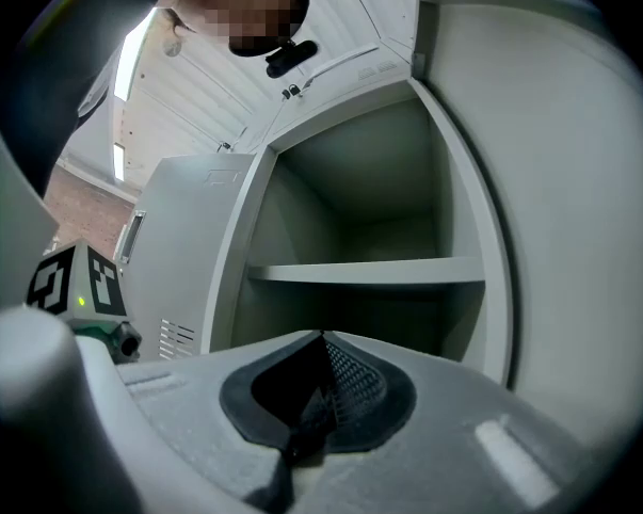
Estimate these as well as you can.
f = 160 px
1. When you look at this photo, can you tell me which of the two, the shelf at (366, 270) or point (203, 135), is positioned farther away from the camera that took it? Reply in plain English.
Out of the shelf at (366, 270) and point (203, 135), the one further from the camera is point (203, 135).
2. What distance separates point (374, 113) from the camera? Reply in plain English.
The depth of point (374, 113) is 176 millimetres.
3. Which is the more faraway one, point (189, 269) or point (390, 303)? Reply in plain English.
Of point (189, 269) and point (390, 303), the one sitting further away is point (390, 303).
